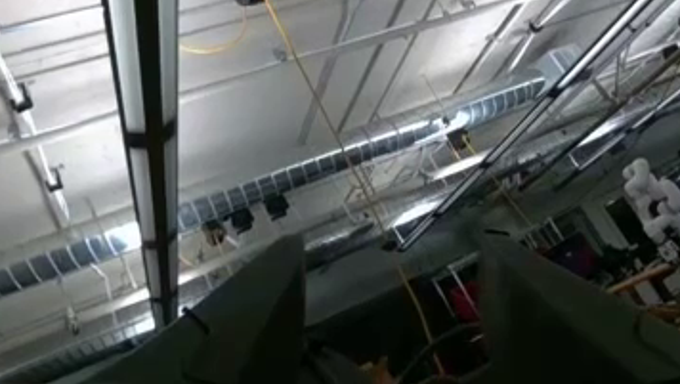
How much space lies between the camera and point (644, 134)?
5.444 m

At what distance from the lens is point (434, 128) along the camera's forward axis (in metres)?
4.623

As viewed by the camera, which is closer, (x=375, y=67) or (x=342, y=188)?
(x=375, y=67)

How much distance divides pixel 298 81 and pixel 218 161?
0.803m

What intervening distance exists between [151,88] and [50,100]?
1287 mm

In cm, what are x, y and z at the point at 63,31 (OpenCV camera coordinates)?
(-114.7, -66.7, 249.6)

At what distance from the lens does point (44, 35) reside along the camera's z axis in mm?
2470

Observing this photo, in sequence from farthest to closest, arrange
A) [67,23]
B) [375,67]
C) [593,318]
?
1. [375,67]
2. [67,23]
3. [593,318]

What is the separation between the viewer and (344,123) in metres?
4.367

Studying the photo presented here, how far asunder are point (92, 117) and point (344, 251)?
258.7 centimetres

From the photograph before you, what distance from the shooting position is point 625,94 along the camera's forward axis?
16.961ft

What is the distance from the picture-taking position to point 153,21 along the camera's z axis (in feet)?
5.129

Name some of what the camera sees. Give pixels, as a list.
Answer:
- ceiling (300,96)

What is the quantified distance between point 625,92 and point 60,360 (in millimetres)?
4990

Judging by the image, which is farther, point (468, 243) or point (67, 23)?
point (468, 243)

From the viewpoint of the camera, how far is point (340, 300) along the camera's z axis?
4.929 metres

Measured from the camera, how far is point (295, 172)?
4.223 metres

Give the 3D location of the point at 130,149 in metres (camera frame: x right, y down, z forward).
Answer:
(-0.747, -0.151, 2.181)
